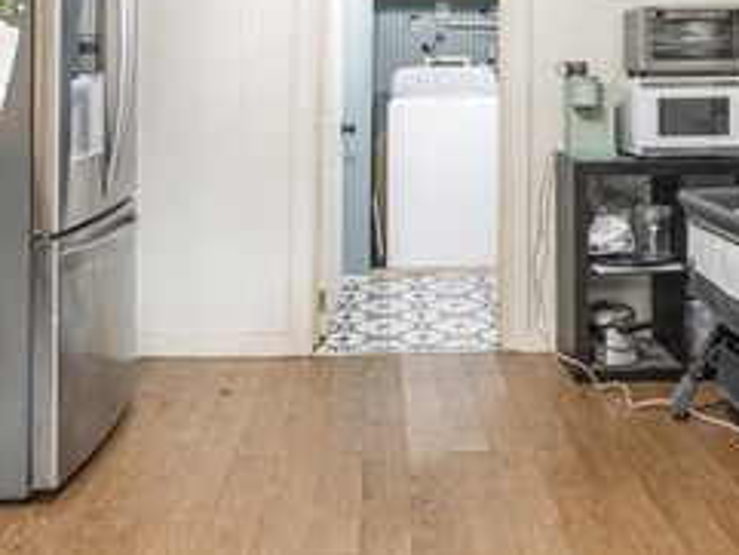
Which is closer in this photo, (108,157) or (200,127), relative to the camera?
(108,157)

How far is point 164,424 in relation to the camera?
349cm

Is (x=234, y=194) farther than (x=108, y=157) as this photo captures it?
Yes

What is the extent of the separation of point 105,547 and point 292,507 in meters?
0.49

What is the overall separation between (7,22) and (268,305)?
74.8 inches

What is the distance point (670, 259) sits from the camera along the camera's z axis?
380 cm

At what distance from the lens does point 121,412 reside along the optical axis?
3395 millimetres

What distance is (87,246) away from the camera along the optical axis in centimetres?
292

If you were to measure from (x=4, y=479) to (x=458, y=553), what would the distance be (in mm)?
1260

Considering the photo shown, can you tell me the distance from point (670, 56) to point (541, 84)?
0.60m

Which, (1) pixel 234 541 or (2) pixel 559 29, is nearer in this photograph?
(1) pixel 234 541

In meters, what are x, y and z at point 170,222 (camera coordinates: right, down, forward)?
(-0.83, -0.25, 4.23)

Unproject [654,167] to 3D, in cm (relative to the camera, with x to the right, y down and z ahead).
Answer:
(109, -42, 363)

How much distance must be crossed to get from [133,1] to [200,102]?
3.33ft

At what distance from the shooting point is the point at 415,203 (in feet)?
19.5

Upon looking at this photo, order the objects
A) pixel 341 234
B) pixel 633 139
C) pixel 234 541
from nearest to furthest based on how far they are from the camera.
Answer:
pixel 234 541
pixel 633 139
pixel 341 234

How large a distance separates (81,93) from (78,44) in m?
0.14

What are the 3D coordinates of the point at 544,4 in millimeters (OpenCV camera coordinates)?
(740, -1155, 3999)

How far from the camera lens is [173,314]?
4.31m

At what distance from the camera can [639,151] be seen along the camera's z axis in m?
3.63

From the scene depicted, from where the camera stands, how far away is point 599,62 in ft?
13.2

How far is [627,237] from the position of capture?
381 cm

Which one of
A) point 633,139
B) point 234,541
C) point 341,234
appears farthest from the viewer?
point 341,234
